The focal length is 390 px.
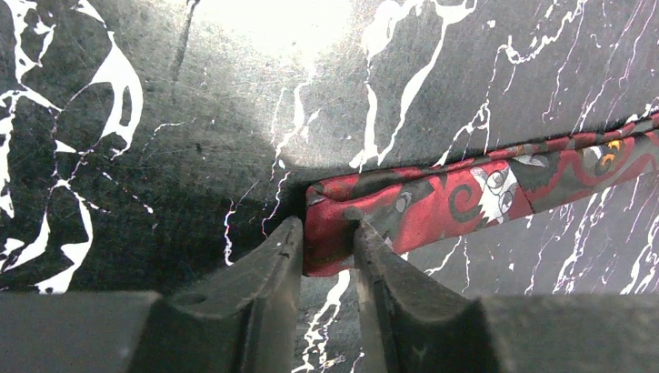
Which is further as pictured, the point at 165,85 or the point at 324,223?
the point at 324,223

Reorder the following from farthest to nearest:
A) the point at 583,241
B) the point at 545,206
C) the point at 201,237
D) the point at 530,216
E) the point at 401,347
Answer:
1. the point at 583,241
2. the point at 530,216
3. the point at 545,206
4. the point at 201,237
5. the point at 401,347

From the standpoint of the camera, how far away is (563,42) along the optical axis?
0.193 m

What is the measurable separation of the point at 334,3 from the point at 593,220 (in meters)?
0.259

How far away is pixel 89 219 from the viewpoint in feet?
0.378

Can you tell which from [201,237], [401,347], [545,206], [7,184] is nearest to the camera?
[401,347]

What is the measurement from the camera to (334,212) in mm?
146

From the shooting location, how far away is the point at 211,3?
11.0 cm

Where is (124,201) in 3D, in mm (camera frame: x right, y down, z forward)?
(-62, 5, 118)

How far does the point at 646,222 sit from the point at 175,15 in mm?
399

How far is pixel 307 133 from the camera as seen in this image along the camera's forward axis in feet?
0.461

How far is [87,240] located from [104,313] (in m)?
0.100

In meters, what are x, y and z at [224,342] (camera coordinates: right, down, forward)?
(-0.013, 0.019, 0.048)

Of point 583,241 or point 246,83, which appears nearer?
point 246,83

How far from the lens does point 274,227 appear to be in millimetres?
148

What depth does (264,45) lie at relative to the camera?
0.399ft

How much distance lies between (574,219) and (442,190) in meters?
0.155

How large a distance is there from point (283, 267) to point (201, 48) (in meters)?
0.067

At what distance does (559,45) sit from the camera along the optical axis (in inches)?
7.55

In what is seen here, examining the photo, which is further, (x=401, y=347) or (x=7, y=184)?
(x=7, y=184)

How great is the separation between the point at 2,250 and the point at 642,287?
0.507 meters

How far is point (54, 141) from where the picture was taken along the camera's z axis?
0.341 ft

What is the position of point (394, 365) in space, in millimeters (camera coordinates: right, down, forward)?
(10, 28, 62)
